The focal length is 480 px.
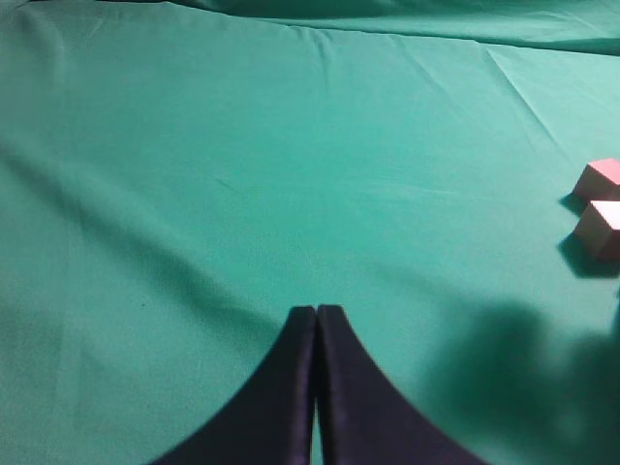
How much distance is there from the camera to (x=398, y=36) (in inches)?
21.86

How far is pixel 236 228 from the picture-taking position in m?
0.292

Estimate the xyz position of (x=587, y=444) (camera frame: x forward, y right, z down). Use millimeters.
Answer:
(213, 123, 101)

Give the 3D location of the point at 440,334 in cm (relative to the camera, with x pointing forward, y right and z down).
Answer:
(24.9, 6.8, 6.1)

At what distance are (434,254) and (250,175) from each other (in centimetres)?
13.6

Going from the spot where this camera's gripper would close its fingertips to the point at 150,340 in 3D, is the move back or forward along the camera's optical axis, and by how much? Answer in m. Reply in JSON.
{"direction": "forward", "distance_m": 0.107}

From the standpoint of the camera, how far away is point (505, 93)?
46.5 centimetres

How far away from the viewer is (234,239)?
0.931ft

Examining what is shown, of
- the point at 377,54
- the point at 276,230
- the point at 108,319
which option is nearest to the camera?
the point at 108,319

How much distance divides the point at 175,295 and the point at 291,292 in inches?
2.37

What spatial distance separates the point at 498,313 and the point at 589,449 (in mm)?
74

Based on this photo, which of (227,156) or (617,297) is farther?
(227,156)

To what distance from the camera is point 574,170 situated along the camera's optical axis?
0.380 m

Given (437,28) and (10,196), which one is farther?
(437,28)

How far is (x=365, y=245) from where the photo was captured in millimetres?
291

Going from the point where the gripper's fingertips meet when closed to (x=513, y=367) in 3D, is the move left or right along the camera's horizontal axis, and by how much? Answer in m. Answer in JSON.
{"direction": "right", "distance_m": 0.099}

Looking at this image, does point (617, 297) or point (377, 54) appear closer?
point (617, 297)

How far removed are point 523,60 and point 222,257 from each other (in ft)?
1.411

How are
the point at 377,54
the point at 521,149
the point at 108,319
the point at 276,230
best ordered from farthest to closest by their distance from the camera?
the point at 377,54 > the point at 521,149 > the point at 276,230 > the point at 108,319

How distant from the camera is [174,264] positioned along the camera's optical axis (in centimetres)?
26.3

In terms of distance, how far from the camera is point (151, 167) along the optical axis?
33.1 cm

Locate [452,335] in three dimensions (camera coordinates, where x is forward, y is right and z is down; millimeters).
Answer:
(249, 74, 62)

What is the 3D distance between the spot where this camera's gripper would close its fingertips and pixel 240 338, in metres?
0.120

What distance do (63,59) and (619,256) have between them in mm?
474

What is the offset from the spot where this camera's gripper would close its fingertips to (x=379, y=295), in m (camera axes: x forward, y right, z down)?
(0.143, 0.036, 0.012)

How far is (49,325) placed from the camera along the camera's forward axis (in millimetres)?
229

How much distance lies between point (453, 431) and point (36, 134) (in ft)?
1.083
